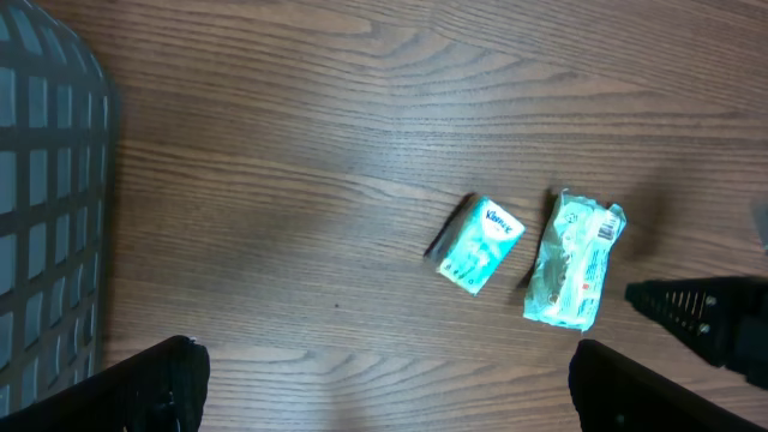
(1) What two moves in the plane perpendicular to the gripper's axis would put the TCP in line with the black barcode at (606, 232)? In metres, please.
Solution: 0.199 metres right, 0.094 metres down
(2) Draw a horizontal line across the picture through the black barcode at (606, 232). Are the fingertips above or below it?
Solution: below
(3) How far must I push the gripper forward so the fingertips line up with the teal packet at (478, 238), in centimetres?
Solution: about 21.3 centimetres
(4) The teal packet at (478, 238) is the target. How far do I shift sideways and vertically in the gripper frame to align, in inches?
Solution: 3.0 inches right, 3.4 inches down
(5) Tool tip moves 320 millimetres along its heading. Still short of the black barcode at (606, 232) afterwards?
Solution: no
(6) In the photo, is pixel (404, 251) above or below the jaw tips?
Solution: above
